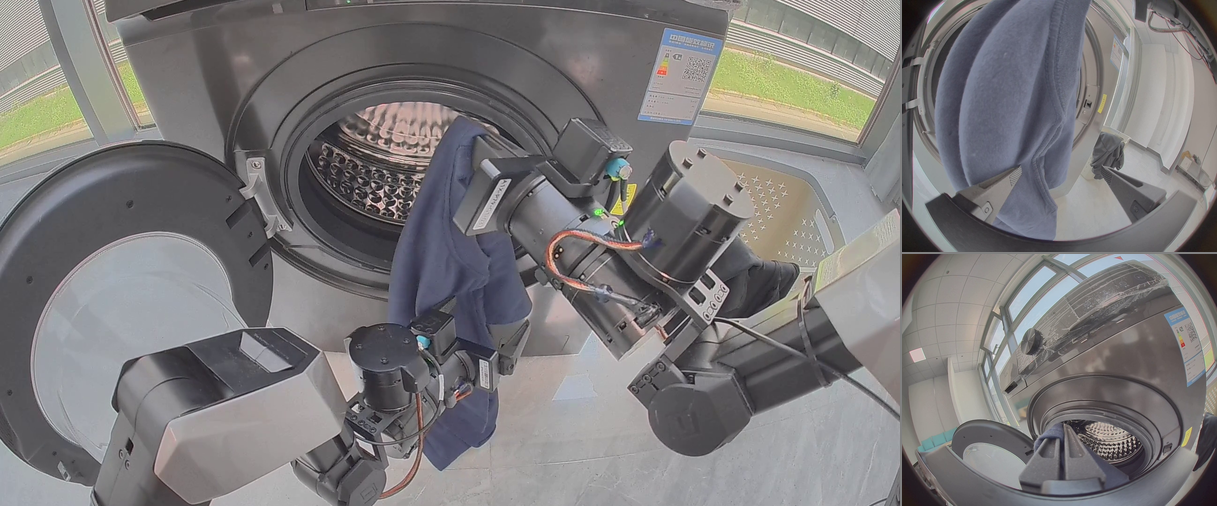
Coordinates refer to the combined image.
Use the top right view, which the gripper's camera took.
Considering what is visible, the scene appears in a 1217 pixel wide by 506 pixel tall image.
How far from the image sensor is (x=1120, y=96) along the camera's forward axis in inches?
56.15

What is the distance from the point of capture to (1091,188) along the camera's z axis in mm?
457

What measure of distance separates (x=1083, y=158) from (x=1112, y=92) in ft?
0.78

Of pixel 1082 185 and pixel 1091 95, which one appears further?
pixel 1082 185

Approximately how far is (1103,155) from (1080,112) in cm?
29.8

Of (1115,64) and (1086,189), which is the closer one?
(1115,64)

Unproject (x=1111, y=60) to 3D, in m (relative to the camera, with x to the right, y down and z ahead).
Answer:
(0.148, -0.183, 0.177)

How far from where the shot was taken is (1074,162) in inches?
10.45

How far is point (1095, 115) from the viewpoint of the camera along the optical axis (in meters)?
0.22

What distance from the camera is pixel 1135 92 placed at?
1452mm

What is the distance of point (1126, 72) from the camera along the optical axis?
1.29 meters

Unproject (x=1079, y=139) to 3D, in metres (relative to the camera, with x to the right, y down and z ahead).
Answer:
(0.056, 0.039, 0.232)

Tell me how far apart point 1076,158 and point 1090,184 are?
1.314 feet

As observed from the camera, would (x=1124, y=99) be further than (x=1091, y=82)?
Yes

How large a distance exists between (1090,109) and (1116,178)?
178 millimetres

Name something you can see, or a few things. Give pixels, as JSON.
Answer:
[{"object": "basket", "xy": [1114, 130]}, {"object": "ribbed hem", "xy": [1068, 62]}]

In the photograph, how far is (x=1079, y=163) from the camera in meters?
0.29

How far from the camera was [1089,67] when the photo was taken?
0.17 metres
